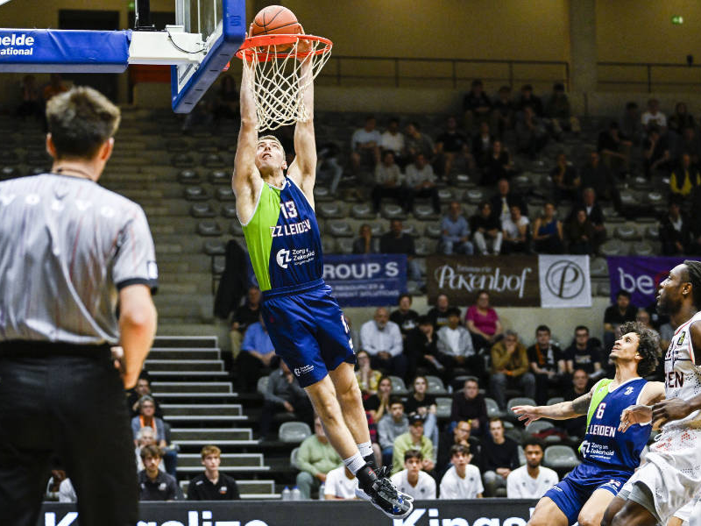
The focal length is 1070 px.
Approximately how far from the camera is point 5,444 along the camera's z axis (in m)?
3.70

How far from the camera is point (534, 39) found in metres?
25.2

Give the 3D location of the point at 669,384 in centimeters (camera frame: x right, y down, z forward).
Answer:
(190, 72, 635)

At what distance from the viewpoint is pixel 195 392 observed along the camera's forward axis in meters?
15.0

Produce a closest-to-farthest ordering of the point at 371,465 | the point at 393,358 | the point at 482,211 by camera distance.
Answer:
the point at 371,465 → the point at 393,358 → the point at 482,211

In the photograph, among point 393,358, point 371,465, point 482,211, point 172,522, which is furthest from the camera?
point 482,211

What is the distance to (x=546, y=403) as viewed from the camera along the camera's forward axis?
574 inches

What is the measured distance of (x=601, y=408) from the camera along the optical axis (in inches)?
300

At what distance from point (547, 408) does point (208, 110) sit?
45.2 ft

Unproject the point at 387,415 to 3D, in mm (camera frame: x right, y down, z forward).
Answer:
(458, 1882, 13139)

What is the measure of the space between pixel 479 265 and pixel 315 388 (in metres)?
10.3

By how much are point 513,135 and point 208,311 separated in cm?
784

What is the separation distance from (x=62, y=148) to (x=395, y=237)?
13268mm

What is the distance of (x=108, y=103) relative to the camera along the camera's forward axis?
154 inches

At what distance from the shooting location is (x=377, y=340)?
49.5ft

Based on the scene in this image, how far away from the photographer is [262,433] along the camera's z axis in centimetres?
1374

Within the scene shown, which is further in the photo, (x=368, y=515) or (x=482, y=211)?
(x=482, y=211)

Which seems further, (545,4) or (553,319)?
(545,4)

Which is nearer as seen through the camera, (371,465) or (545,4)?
(371,465)

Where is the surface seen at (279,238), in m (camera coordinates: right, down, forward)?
(-0.45, -0.15, 6.80)

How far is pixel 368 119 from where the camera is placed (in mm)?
19889

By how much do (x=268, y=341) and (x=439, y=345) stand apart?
2460mm

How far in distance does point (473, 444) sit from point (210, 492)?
3.21 m
